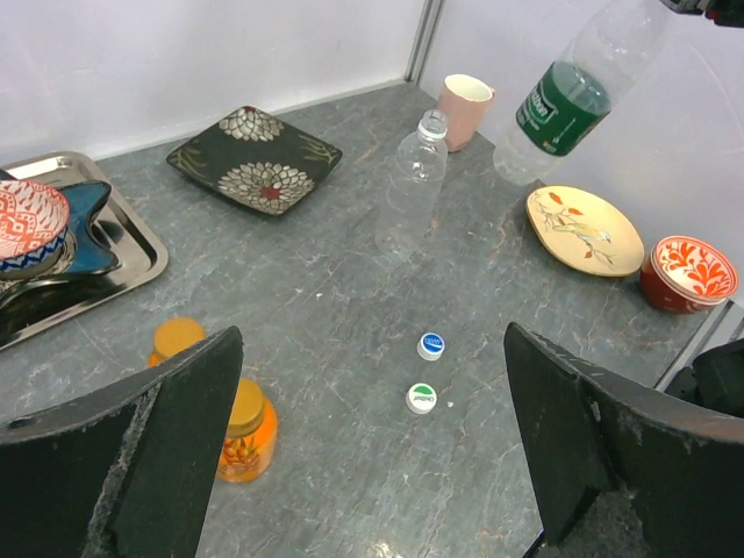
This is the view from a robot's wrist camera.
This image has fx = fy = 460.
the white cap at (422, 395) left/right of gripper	right
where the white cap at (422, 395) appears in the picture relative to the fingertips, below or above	below
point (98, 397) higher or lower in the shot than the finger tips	lower
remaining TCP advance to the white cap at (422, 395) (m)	0.140
